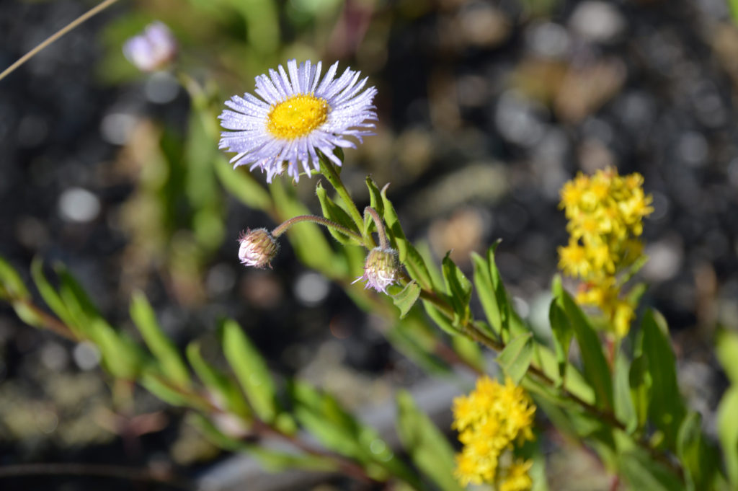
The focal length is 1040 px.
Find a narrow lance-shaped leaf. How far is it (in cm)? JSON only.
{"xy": [662, 378], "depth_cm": 23.9}
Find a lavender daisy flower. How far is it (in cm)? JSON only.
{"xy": [298, 119], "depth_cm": 19.0}
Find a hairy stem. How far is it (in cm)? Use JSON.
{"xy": [344, 196], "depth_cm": 18.7}
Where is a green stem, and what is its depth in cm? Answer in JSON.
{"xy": [548, 380], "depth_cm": 21.7}
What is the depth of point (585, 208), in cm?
21.9
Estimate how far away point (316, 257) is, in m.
0.27
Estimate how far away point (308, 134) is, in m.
0.19
